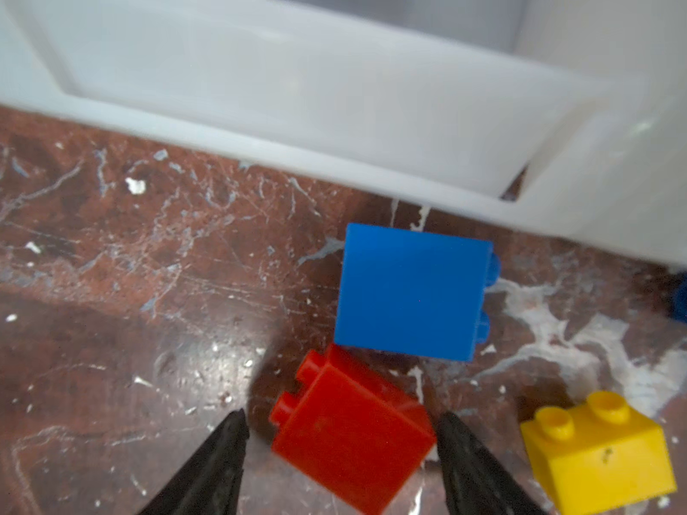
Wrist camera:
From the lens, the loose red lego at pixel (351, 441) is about 8.4cm away.
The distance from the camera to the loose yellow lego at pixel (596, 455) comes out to 8.2cm.
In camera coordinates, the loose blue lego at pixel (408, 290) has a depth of 7.8cm.
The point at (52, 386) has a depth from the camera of 10.2cm.
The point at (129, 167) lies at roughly 9.2cm from the camera.
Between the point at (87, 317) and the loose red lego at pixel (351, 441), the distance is 9.7cm.
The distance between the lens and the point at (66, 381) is 10.2cm.
